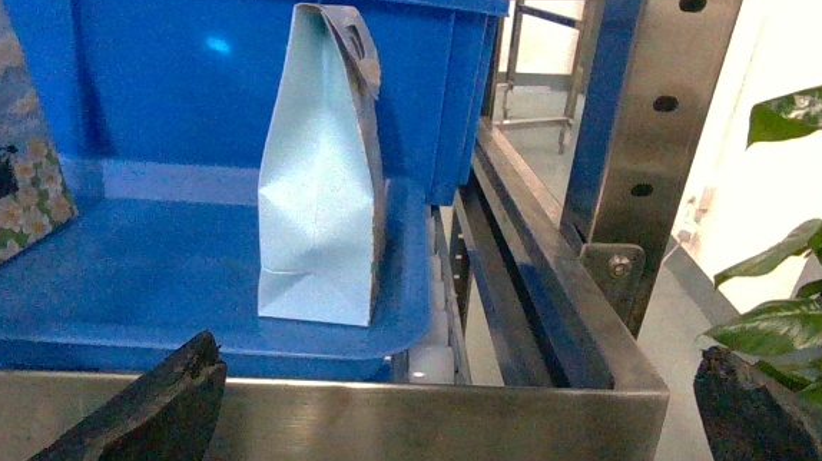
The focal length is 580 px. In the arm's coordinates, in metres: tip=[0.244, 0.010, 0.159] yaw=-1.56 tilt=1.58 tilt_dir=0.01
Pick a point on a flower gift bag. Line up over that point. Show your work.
Flower gift bag: pixel (5, 196)
Spot straight below the gripper: below the picture
Gap right in the picture ≈ -0.254 m
Gap up in the picture ≈ 0.224 m
Picture right, in the arm's axes = (cos(yaw), sin(yaw)) = (cos(-1.56), sin(-1.56)) = (0.011, -1.000)
Picture up, in the arm's axes = (-sin(yaw), cos(yaw)) = (1.000, 0.011)
Move = gap right × picture right + gap up × picture up = -0.254 × (0.011, -1.000) + 0.224 × (1.000, 0.011) = (0.221, 0.256) m
New position = tip + move = (0.244, 0.010) + (0.221, 0.256) = (0.465, 0.266) m
Distance to move = √(0.221² + 0.256²) = 0.338 m
Lined up before the move (within 0.02 m)? 0.338 ≥ 0.02, so no
